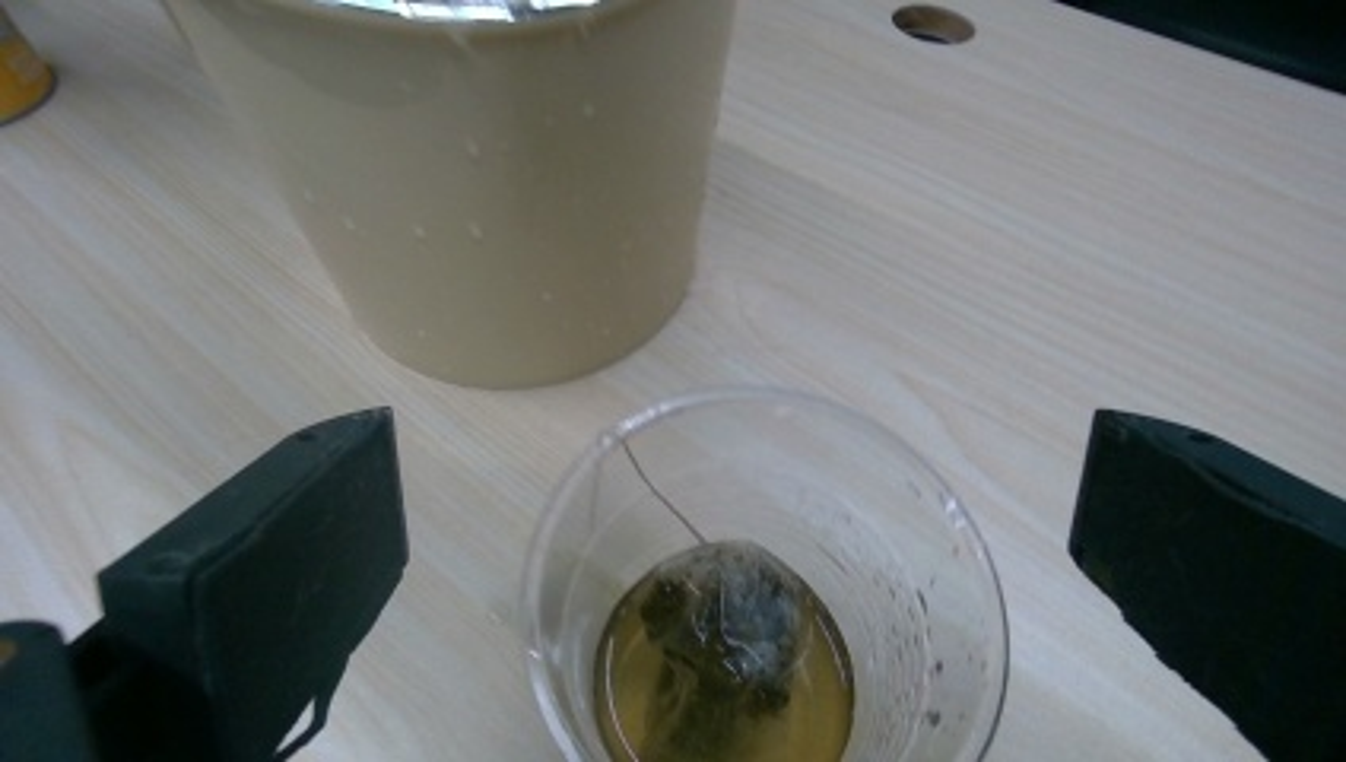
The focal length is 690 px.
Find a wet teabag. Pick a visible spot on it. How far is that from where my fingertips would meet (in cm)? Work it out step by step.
Where the fingertips would meet: pixel (726, 420), depth ≈ 11.2 cm
Wet teabag: pixel (725, 608), depth ≈ 15.2 cm
Forward = object depth - fingertip depth = 15.2 - 11.2 = 4.0 cm
Right of the fingertips ≈ 0.3 cm
Down from the fingertips ≈ 4.4 cm
Distance = √(forward² + right² + down²) = √(4.0² + 0.3² + 4.4²) = 6.0 cm
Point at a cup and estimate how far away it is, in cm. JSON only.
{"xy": [484, 131], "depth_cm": 14.6}
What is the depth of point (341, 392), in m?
0.230
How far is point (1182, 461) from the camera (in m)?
0.073
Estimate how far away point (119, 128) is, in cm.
31.1
